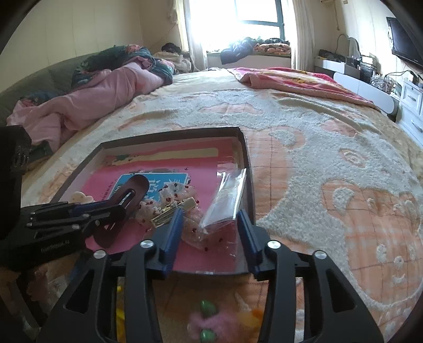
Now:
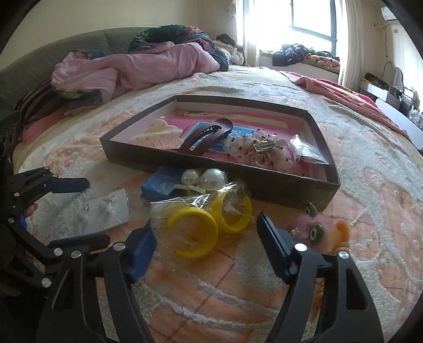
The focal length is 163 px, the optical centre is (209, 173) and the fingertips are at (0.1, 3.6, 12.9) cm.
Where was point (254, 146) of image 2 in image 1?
[152, 222]
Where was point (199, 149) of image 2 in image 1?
[116, 226]
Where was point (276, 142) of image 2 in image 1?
[181, 207]
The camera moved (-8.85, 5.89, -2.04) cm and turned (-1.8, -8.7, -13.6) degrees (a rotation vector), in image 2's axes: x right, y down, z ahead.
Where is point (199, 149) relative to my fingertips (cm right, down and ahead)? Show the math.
Match in image 1: (116, 226)
Lens distortion: too large to triangulate
Estimated depth ~ 19.1 cm
Right of the camera = (x - centre x) * depth / focal length = (199 - 209) * 19.1 / 163 = -1.2 cm
Down from the camera = (y - centre y) * depth / focal length = (149 - 173) * 19.1 / 163 = -2.8 cm
Offset = (right, down, depth) - fingertips = (-1.2, -2.8, 19.1) - (0.1, 3.6, 12.9) = (-1.3, -6.4, 6.2) cm
Between the fingers? no
